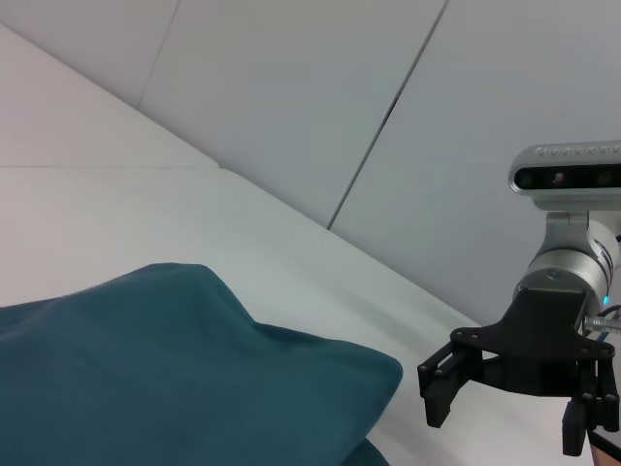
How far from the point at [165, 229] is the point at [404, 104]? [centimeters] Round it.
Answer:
41 cm
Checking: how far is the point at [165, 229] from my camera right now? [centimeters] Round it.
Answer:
59 cm
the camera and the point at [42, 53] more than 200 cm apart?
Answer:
Nope
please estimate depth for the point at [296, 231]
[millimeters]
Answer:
799 mm
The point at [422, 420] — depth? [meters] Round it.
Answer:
0.48 m
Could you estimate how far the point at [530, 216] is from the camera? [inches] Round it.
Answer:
31 in
